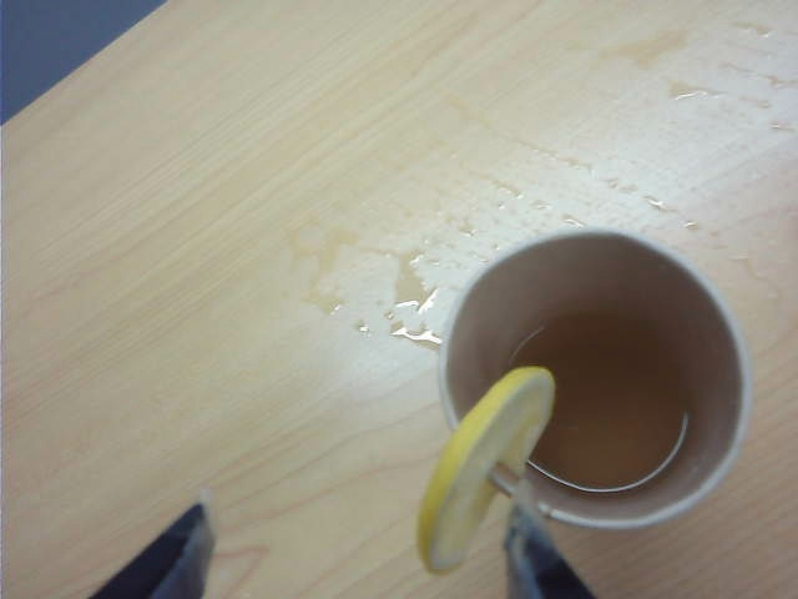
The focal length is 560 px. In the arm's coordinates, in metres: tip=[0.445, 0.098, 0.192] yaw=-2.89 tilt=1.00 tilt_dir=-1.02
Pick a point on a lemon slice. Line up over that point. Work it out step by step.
Lemon slice: at (484, 481)
Going straight down, the gripper lands at: (421, 536)
Offset right in the image ≈ 0.009 m
Offset up in the image ≈ 0.013 m
Image right, in the arm's axes = (cos(yaw), sin(yaw)) = (cos(-2.89), sin(-2.89)) = (-0.969, -0.249)
Image up, in the arm's axes = (-sin(yaw), cos(yaw)) = (0.249, -0.969)
Move = offset right × image right + offset up × image up = 0.009 × (-0.969, -0.249) + 0.013 × (0.249, -0.969) = (-0.005, -0.015) m
New position = tip + move = (0.445, 0.098) + (-0.005, -0.015) = (0.440, 0.083) m
Length of the move = √((-0.005)² + (-0.015)²) = 0.016 m
Already lined up (within 0.02 m)? 0.016 < 0.02, so yes
